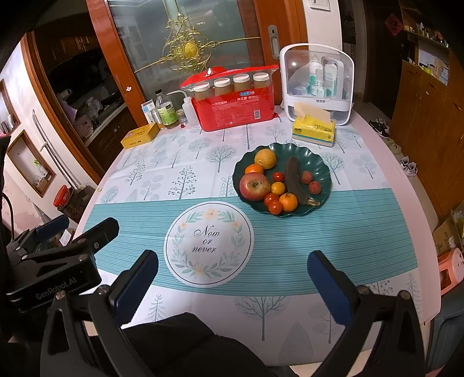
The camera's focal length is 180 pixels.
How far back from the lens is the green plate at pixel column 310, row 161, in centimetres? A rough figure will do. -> Approximately 44 cm
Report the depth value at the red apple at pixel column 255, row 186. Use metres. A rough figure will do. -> Approximately 0.37 m
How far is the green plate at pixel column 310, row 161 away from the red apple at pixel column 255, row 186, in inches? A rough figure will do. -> Approximately 7 in
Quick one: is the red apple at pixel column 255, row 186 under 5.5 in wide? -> Yep
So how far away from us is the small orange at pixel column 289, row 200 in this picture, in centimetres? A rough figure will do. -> Approximately 34 cm
